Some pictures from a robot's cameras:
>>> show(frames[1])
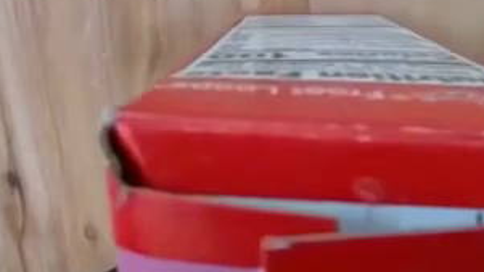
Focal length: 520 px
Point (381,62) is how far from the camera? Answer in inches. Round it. Point (381,62) sits about 3 in away.
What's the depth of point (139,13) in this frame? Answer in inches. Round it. I'd say 6 in.
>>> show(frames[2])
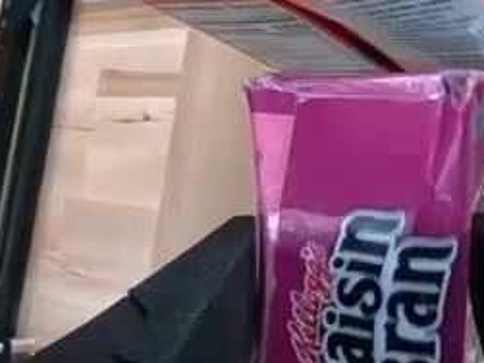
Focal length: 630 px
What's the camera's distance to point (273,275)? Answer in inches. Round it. Point (273,275) sits about 4 in away.
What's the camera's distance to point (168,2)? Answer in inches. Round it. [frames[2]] Close to 6 in.
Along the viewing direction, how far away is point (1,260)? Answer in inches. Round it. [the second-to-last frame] Maybe 7 in.
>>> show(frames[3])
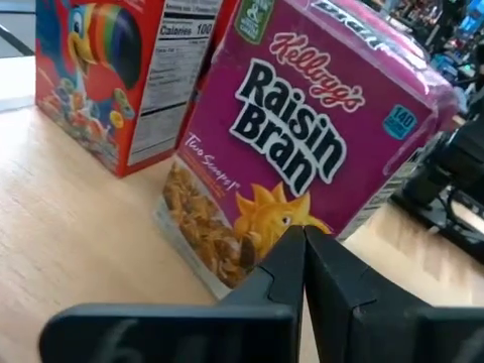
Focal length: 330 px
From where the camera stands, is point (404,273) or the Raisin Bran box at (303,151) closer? The Raisin Bran box at (303,151), by the look of it.
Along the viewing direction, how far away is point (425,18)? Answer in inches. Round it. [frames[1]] It's roughly 6 in from the lens.
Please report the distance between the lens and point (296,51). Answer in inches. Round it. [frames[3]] I'd estimate 4 in.
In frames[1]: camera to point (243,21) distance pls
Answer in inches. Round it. Point (243,21) sits about 6 in away.
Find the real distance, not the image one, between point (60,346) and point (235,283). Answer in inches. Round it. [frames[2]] They're about 1 in apart.
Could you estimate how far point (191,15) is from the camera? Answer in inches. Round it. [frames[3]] Roughly 6 in from the viewpoint.
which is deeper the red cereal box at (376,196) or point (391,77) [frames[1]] Point (391,77).
